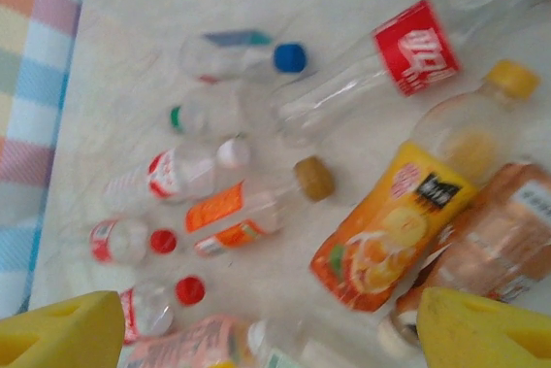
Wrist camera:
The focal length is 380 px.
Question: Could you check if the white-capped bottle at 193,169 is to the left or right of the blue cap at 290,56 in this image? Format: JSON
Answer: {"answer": "left"}

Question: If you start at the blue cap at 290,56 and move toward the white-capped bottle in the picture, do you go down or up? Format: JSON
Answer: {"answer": "down"}

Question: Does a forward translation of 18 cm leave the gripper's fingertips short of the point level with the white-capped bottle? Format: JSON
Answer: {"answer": true}

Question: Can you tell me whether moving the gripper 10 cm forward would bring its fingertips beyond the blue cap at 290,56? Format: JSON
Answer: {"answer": false}

